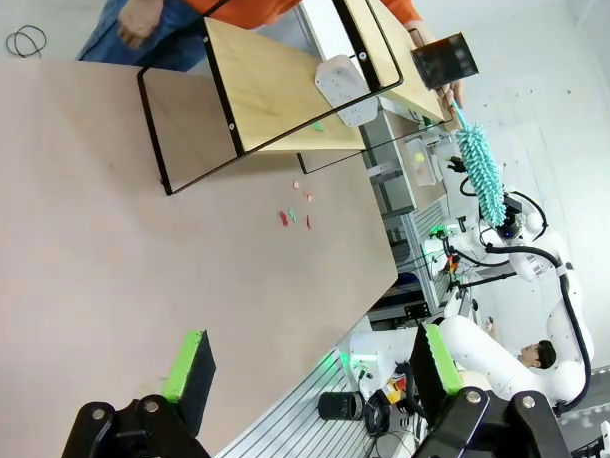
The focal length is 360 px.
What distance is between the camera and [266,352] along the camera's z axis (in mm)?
574

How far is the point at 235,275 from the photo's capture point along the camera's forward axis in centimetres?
57.4

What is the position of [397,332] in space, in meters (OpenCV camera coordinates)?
(0.288, 0.320, 1.064)

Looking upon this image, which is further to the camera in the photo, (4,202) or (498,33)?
(498,33)

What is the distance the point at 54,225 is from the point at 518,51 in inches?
162.76

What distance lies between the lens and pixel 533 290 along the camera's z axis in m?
3.335

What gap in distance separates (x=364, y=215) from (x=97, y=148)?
814mm

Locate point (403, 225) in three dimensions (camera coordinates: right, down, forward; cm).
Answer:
(63.1, -2.6, 225.3)

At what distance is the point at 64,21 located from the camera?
4.079ft

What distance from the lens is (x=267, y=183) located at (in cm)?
71.2

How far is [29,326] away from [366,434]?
1131mm

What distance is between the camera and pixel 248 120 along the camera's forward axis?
0.439 meters

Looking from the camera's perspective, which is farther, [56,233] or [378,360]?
[378,360]

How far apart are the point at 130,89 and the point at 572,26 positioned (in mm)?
4144

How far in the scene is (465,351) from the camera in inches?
33.24

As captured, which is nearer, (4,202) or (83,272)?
(4,202)

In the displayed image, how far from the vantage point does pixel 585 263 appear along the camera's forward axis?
3.022 meters

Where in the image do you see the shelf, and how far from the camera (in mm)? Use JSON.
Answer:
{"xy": [269, 91], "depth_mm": 498}
